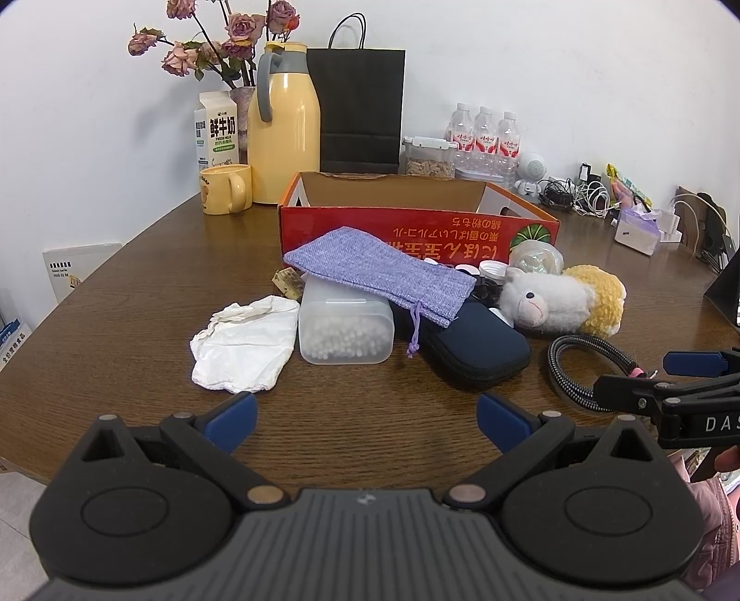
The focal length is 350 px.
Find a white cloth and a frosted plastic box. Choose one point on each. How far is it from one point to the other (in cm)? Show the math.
White cloth: at (243, 351), depth ≈ 23.7 cm
Frosted plastic box: at (345, 326), depth ≈ 23.1 cm
Gap in the image plane ≈ 7.7 cm
Depth gap = 23.7 - 23.1 = 0.6 cm
Straight-line distance = sqrt(gap in the image plane^2 + depth gap^2) = sqrt(7.7^2 + 0.6^2) = 7.7 cm
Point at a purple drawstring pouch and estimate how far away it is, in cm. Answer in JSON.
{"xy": [350, 257], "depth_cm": 29.9}
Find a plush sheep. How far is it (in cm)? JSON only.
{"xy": [584, 299], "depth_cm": 25.1}
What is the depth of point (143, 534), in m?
0.040
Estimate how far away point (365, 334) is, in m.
0.235
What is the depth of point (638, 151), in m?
0.777
